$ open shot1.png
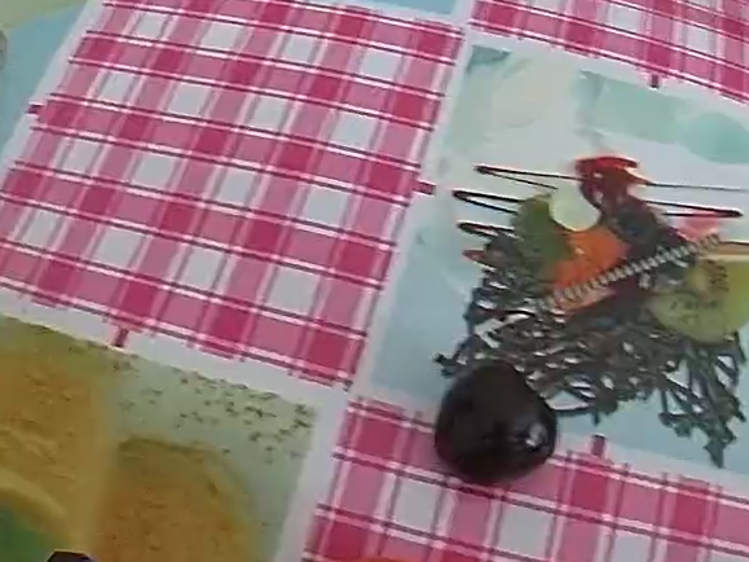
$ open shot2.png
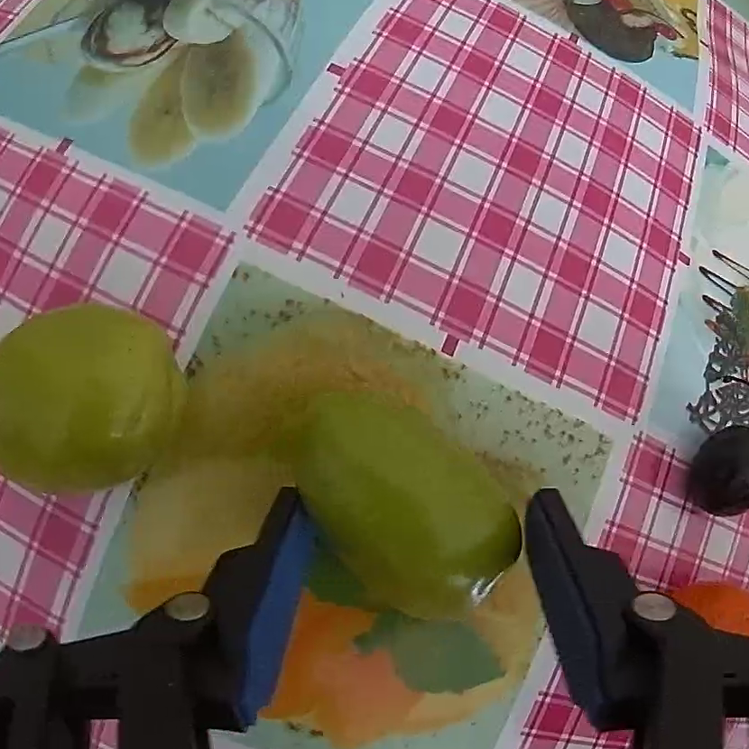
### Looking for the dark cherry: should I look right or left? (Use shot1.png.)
right

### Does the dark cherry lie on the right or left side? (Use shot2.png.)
right

